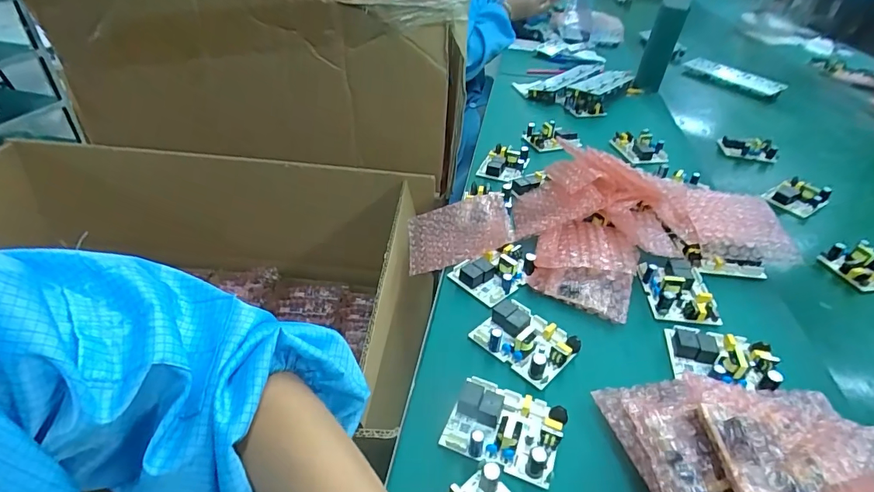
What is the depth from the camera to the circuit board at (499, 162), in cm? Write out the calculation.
Opposite edges: (481, 162), (529, 162)
True size parallel to the image plane ≈ 7.0 cm
Apparent size = 529 - 481 = 48 px
Focal length ≈ 450 px
Distance = focal length · true size / apparent size = 450 · 7.0 / 48 = 65.6 cm
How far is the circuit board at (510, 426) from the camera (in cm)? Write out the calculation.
Opposite edges: (450, 412), (557, 452)
True size parallel to the image plane ≈ 8.4 cm
Apparent size = √((557 - 450)² + (452 - 412)²) = 114 px
Distance = focal length · true size / apparent size = 450 · 8.4 / 114 = 33.2 cm
